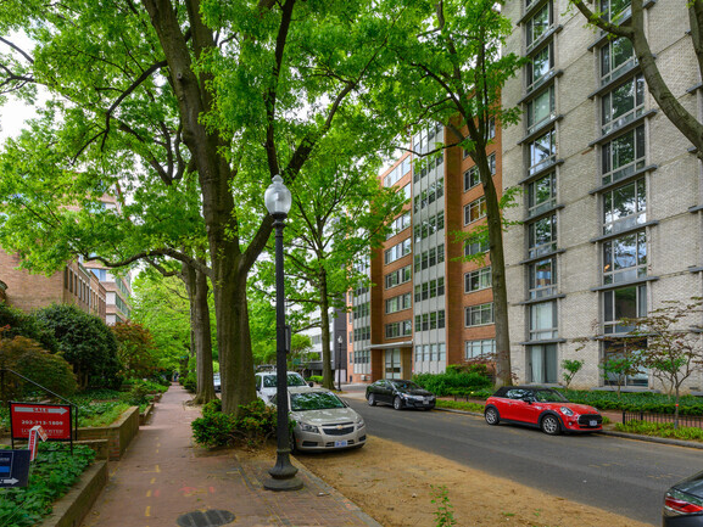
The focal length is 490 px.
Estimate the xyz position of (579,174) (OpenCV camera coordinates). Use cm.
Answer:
(1172, -458, 2569)

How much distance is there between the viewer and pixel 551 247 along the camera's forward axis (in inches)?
1093

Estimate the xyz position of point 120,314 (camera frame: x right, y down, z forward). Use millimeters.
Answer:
(-33268, 7351, 70106)

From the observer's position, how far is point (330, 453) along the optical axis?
11.3 metres

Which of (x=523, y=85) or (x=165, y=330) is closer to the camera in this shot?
(x=523, y=85)

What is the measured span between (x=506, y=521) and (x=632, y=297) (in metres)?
19.5

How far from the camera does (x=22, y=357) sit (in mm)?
12413

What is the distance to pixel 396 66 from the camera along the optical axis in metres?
15.9

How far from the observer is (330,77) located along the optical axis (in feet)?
41.1

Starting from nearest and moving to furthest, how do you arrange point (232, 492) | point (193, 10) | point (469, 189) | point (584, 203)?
point (232, 492) < point (193, 10) < point (584, 203) < point (469, 189)

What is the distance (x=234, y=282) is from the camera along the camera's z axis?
11213 mm

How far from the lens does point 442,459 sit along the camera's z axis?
10604mm

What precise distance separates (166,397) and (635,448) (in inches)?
1028

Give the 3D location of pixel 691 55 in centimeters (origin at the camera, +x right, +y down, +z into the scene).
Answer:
(1346, -826, 1987)

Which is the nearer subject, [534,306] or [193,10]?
[193,10]

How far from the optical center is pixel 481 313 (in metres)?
35.6

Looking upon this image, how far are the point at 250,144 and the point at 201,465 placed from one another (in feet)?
21.9

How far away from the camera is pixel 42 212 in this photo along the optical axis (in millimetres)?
17275

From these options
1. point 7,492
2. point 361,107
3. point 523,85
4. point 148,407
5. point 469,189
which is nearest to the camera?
point 7,492

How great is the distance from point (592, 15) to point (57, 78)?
55.4 feet

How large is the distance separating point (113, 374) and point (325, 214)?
15314 millimetres

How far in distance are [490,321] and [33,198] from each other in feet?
91.1

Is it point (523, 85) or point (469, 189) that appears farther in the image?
point (469, 189)
